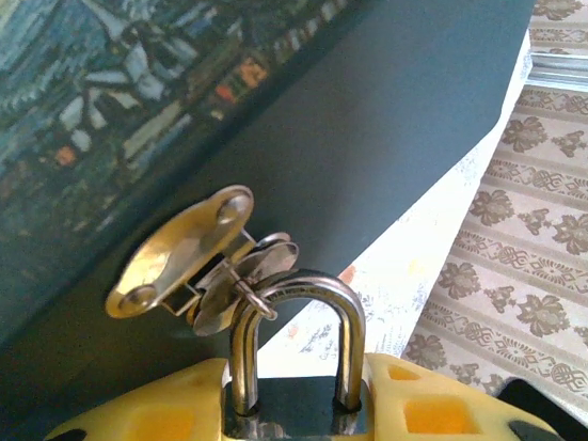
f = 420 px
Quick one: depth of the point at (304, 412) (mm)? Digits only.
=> 76
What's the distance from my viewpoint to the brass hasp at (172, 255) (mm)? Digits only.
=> 59
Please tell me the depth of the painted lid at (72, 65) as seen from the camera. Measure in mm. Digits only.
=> 52
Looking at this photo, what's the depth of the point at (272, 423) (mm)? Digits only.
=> 73
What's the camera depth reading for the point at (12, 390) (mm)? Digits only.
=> 56
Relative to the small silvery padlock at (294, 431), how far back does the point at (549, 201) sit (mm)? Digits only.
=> 622
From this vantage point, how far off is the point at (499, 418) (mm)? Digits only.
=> 65
